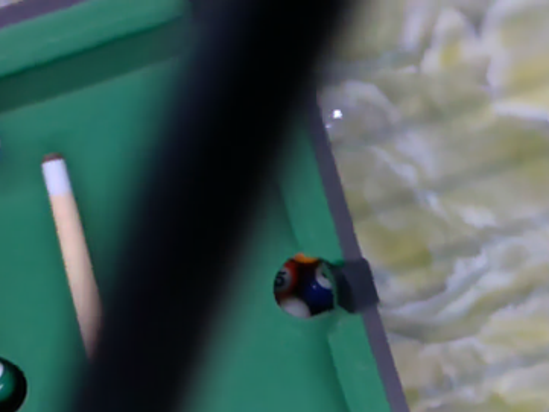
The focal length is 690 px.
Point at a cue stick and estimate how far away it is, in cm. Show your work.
Pixel: (79, 271)
Endpoints: (50, 153), (95, 337)
Apparent size = sqrt((95 - 50)**2 + (337 - 153)**2) = 189 px
Actual size ~ 9.5 cm
Distance = focal length * actual size / apparent size = 690 * 9.5 / 189 = 34.7 cm
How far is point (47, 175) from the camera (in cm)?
33.8
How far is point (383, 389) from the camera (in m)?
0.347
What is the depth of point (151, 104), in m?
0.345
